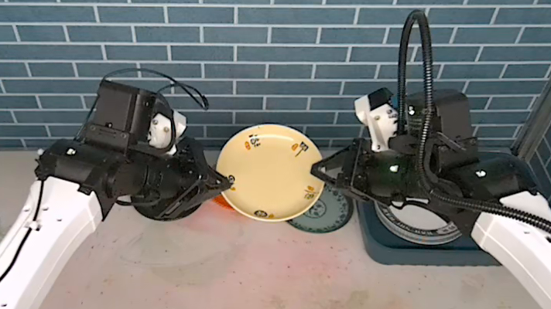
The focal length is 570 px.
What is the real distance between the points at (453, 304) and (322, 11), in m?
0.576
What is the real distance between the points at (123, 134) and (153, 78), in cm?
55.1
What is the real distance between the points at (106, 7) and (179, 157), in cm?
45.0
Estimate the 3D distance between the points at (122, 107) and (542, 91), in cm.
94.1
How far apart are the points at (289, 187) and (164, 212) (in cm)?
18.4
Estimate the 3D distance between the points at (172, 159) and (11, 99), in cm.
62.8
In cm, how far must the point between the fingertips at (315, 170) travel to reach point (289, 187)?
4.4
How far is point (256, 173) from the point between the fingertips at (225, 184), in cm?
4.7
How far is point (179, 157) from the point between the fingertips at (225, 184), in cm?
10.1
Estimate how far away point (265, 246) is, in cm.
109.2
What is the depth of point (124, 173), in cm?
60.6
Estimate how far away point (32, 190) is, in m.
0.550
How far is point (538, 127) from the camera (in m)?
1.204
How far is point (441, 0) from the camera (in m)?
1.009
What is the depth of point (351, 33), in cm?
106.0
